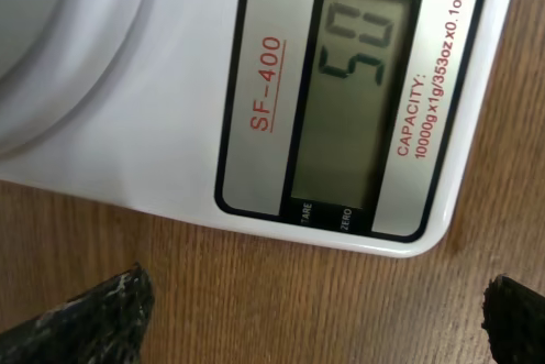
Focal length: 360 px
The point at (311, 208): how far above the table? 1.9 centimeters
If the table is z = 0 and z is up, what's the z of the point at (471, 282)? 0.0 centimeters
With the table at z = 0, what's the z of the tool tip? 2.1 centimeters
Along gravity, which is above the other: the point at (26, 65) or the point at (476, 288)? The point at (26, 65)
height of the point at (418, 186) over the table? 1.6 centimeters
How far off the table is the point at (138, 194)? 2.4 centimeters
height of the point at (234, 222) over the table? 2.2 centimeters
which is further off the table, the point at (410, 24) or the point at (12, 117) The point at (12, 117)
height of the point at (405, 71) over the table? 1.7 centimeters
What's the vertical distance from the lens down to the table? 10.7 centimeters
